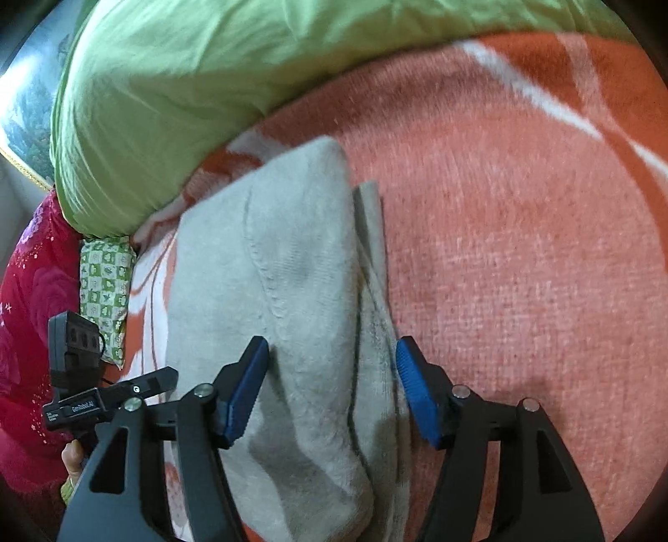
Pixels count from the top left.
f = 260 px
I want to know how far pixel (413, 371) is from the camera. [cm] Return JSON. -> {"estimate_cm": 9.3}
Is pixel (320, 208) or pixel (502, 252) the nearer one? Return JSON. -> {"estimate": "pixel (502, 252)"}
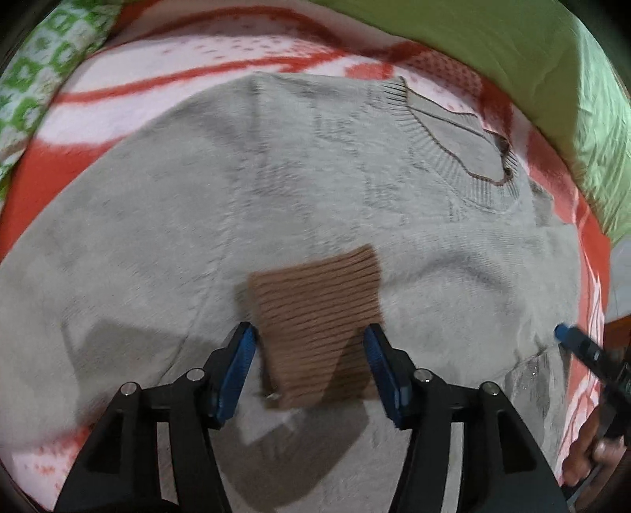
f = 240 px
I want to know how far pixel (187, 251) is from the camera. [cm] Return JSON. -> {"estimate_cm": 11.6}
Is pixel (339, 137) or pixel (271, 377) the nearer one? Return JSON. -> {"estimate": "pixel (271, 377)"}
